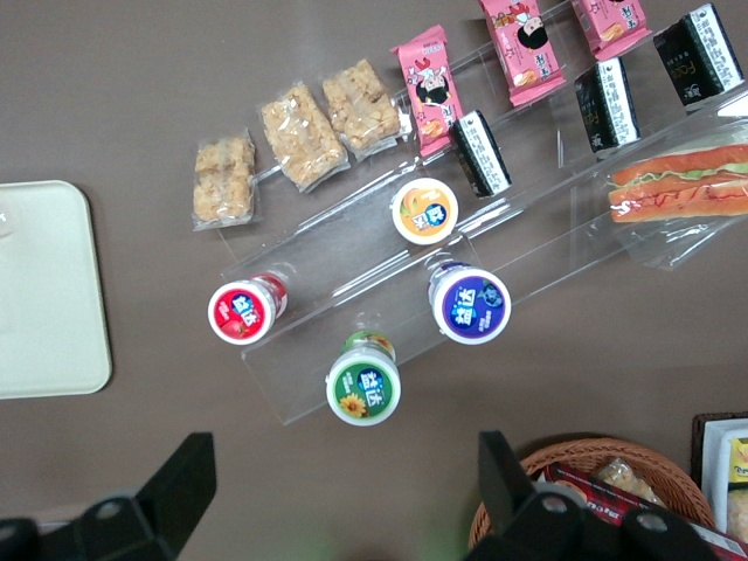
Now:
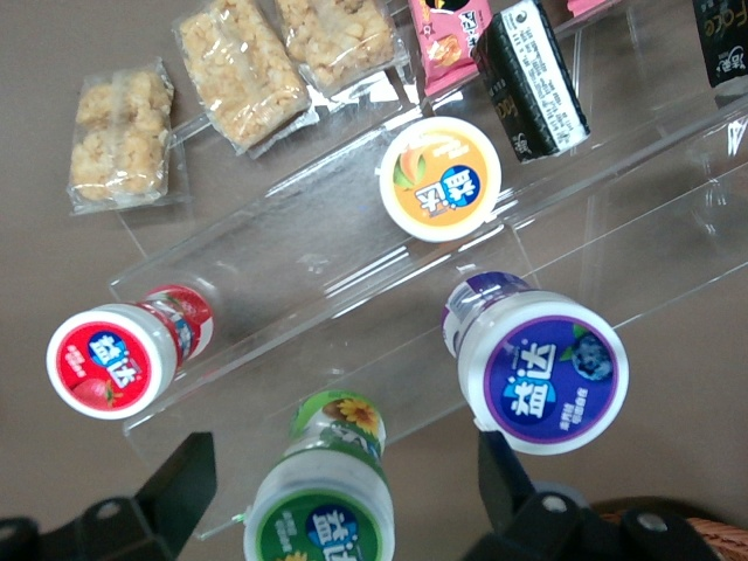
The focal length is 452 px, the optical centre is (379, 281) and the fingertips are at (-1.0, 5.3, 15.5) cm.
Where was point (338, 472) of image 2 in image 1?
[372, 356]
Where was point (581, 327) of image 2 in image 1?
[487, 281]
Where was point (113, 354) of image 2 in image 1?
[245, 307]
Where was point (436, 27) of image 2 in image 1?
[426, 114]
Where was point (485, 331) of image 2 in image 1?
[443, 283]
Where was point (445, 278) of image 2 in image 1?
[429, 267]
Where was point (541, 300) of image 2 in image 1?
[470, 268]
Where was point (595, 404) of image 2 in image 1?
[495, 319]
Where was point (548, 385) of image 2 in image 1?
[472, 309]
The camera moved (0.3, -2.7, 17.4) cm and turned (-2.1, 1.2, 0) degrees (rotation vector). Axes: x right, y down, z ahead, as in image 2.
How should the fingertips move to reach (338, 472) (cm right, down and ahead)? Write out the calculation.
Same point in image 1: (372, 356)
Lens distortion: small
Corrected for the turn = (372, 356) rotated by (2.1, -1.2, 0) degrees = (363, 339)
Shift in y = 339 − 472 = -133 px
Pixels from centre = 339 − 281 = 58 px
Depth = (focal length × move down − pixels from centre × move ahead) ÷ shift = (452 × (-2.7) − 58 × 17.4) ÷ (-133) = (-1220.4 − 1009.2) ÷ (-133) = -2229.6 ÷ (-133) = 16.8 cm
Right of the camera = (x − centre x) × depth ÷ focal length = (338 − 379) × 16.8 ÷ 452 = -1.5 cm
Down from the camera = (y − centre y) × depth ÷ focal length = (472 − 281) × 16.8 ÷ 452 = 7.1 cm
From the fingertips = (right, down, depth) − fingertips = (-1.5, 7.1, 16.8) − (-1.0, 5.3, 15.5) = (-0.5, 1.8, 1.3) cm
Is that point where the fingertips would close? no
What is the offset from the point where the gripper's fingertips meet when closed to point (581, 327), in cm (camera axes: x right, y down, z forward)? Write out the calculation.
Same point in image 1: (487, 281)
Lens distortion: small
Corrected for the turn = (487, 281) rotated by (2.1, -1.2, 0) degrees = (477, 264)
Shift in x = 477 − 581 = -104 px
Pixels from centre = 477 − 379 = 98 px
Depth = (focal length × move right − pixels from centre × move ahead) ÷ shift = (452 × 0.3 − 98 × 17.4) ÷ (-104) = (135.6 − 1705.2) ÷ (-104) = -1569.6 ÷ (-104) = 15.1 cm
Right of the camera = (x − centre x) × depth ÷ focal length = (581 − 379) × 15.1 ÷ 452 = 6.7 cm
Down from the camera = (y − centre y) × depth ÷ focal length = (327 − 281) × 15.1 ÷ 452 = 1.5 cm
From the fingertips = (right, down, depth) − fingertips = (6.7, 1.5, 15.1) − (-1.0, 5.3, 15.5) = (7.7, -3.8, -0.4) cm
Is that point where the fingertips would close? no
